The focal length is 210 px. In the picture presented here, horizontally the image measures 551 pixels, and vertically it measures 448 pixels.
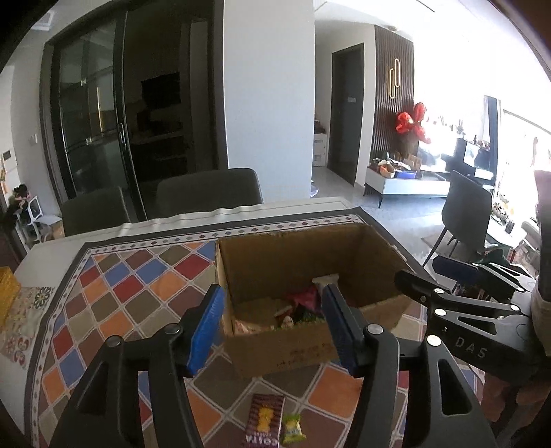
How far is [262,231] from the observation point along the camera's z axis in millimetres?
564

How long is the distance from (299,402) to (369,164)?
102.65 inches

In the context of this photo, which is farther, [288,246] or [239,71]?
[239,71]

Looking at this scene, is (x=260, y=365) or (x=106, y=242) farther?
(x=106, y=242)

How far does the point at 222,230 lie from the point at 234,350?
425 millimetres

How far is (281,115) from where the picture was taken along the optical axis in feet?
3.977

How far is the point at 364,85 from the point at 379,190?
1365 mm

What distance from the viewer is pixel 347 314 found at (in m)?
0.079

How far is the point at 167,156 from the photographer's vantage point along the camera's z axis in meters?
2.827

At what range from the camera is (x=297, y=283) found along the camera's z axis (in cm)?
35.3

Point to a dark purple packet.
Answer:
[264, 422]

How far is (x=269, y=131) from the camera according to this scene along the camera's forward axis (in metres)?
1.256

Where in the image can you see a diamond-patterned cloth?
(114, 296)

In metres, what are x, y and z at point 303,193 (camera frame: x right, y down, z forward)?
(0.232, -0.310, 1.575)

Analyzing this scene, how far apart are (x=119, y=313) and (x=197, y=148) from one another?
4.462ft

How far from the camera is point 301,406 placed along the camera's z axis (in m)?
0.214

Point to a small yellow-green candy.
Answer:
[293, 429]

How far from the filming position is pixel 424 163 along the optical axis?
2380mm

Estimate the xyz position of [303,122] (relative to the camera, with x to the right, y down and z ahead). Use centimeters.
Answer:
(20.2, -74.7, 126.8)

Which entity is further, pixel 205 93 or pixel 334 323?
pixel 205 93
